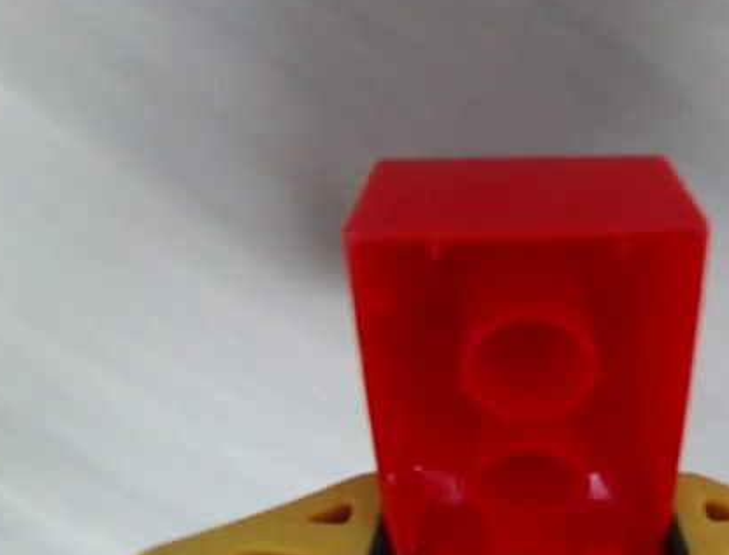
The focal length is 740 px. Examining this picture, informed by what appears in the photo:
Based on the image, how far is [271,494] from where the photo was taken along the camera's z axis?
145mm

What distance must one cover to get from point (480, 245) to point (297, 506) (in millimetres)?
42

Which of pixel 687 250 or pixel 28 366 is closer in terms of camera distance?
pixel 687 250

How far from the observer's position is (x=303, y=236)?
0.390ft

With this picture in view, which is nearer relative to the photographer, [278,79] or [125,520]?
[278,79]

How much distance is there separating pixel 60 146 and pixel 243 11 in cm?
3.8

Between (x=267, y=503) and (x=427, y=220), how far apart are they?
0.099 m

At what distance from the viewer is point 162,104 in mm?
109

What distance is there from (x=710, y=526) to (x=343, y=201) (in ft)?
0.237

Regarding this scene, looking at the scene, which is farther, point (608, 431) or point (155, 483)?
point (155, 483)

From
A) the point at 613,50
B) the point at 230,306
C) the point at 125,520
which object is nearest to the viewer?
the point at 613,50

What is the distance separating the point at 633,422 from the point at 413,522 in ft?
0.085

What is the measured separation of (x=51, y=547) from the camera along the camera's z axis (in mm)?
157

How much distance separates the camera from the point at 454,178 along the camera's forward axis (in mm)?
76

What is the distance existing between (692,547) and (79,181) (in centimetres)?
10.3

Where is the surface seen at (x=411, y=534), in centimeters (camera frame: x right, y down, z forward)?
(0.4, 2.8, 7.7)

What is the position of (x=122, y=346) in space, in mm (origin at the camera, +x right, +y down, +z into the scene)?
(-45, 14, 129)

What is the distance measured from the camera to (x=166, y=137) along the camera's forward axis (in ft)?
0.365

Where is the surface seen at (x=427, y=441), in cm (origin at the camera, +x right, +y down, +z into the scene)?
(0.6, 1.6, 7.1)

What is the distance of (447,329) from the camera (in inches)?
2.60

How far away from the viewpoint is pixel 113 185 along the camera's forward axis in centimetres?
11.5

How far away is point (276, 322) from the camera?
0.126m

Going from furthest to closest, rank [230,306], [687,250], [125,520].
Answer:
[125,520]
[230,306]
[687,250]
